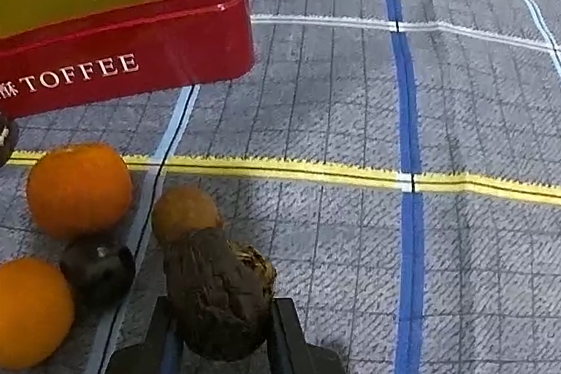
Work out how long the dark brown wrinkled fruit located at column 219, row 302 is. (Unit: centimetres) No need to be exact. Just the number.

4

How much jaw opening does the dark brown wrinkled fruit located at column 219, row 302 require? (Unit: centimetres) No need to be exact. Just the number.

2

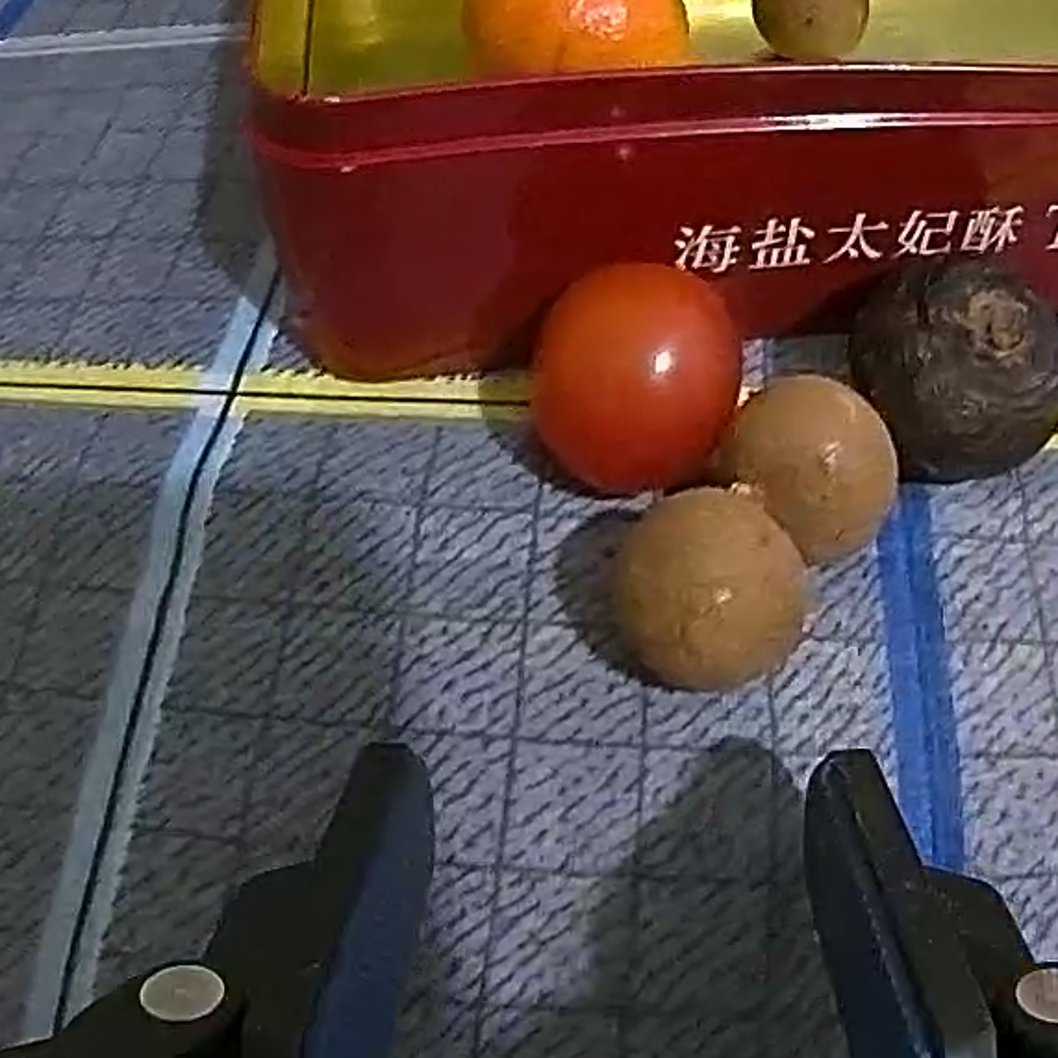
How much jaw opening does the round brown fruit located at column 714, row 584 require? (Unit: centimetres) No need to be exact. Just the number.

2

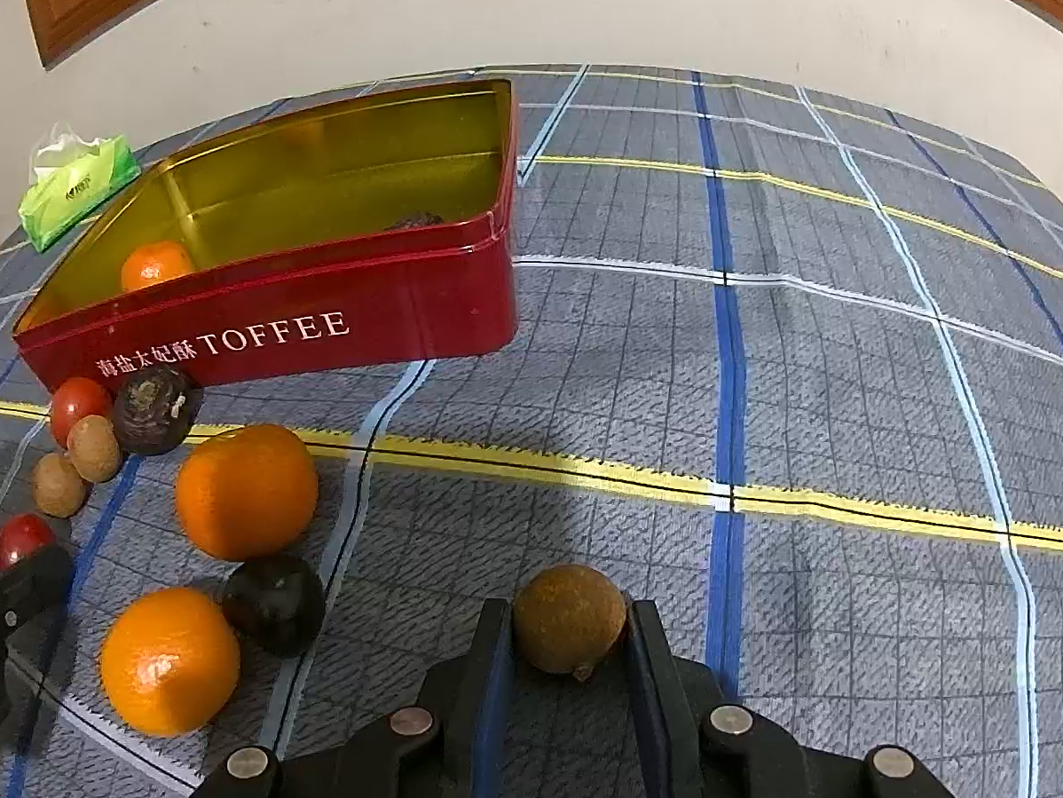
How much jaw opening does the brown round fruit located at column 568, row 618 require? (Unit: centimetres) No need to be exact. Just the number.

2

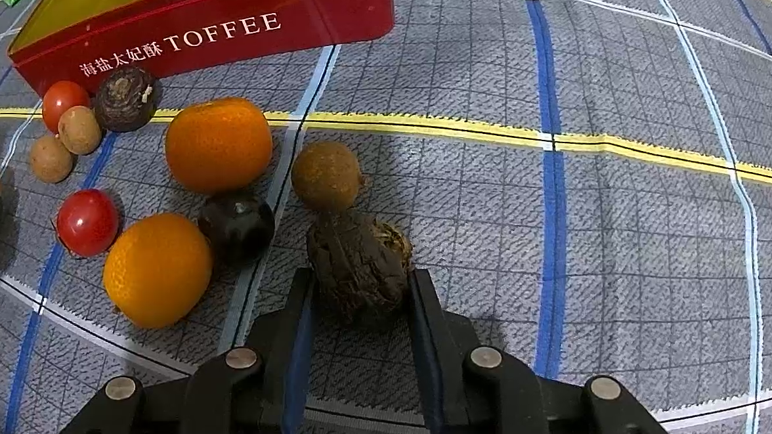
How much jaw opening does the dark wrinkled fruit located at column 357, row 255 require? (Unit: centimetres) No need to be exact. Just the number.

3

